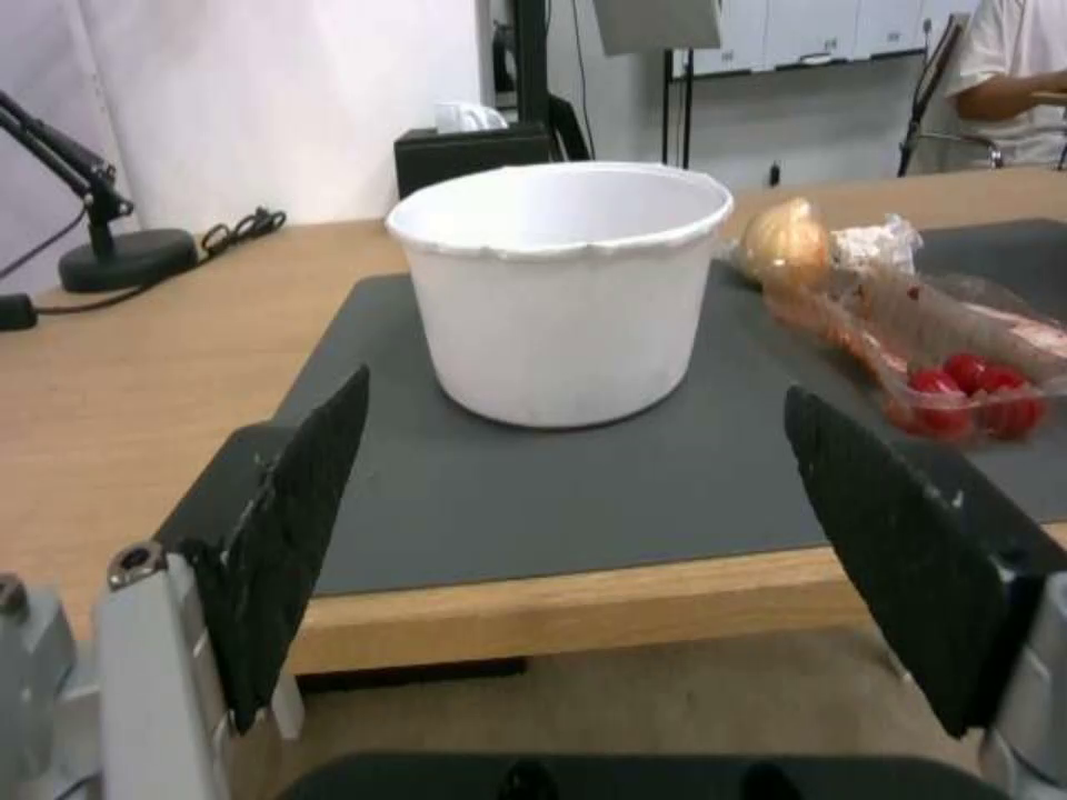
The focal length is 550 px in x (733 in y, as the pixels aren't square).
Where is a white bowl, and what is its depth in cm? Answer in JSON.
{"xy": [561, 289], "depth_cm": 28.7}
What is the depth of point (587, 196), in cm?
46.7
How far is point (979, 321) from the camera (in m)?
0.351
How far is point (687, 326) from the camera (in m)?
0.340
